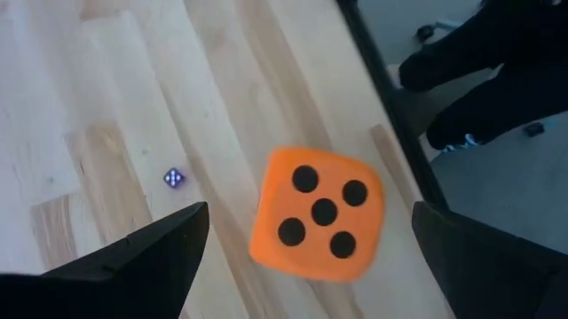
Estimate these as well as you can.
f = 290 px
How far do the arm's fingertips sit from the orange die at pixel [316, 231] (centimetres)?
6.8 cm.
